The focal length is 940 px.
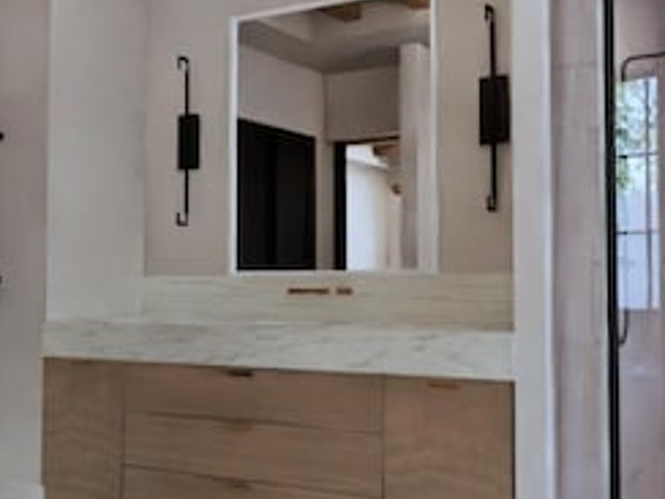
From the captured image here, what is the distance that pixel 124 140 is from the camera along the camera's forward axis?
13.3ft

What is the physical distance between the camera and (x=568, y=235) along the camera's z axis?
2753mm

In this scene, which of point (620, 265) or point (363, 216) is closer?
point (620, 265)

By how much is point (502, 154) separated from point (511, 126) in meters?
0.17

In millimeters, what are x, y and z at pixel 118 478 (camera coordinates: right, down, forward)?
(-794, 851, 3514)

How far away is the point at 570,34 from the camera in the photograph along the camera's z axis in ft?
9.19

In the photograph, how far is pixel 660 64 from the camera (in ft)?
9.74

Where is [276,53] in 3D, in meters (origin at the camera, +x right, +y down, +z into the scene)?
(-0.22, -0.79, 3.79)

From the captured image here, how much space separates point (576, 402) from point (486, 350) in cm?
30

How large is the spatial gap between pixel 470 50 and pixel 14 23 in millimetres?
1900

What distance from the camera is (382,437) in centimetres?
293

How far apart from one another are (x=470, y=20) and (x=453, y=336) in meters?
1.21

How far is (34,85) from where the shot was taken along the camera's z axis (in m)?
3.82

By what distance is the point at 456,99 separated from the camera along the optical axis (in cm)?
335

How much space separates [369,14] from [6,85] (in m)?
1.55

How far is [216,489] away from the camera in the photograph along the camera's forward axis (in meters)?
3.27

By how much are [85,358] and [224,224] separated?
77cm

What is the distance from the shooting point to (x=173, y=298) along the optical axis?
13.1ft

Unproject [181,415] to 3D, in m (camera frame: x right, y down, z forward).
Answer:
(-0.54, 0.59, 3.37)

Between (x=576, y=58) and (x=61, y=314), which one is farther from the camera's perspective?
(x=61, y=314)
